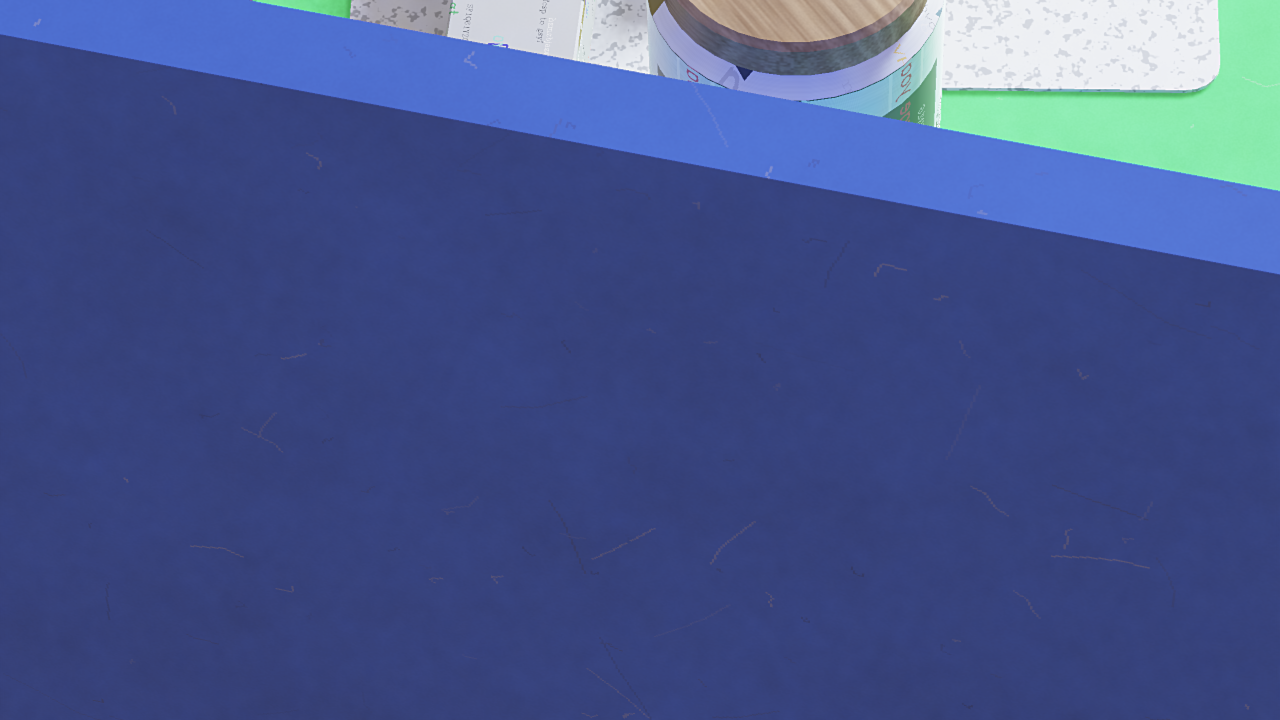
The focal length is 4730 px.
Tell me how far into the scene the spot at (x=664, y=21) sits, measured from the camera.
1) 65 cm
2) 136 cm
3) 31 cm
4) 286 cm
2
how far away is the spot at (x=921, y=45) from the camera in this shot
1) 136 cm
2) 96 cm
1
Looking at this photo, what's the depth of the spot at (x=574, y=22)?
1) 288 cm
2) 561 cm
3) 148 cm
3
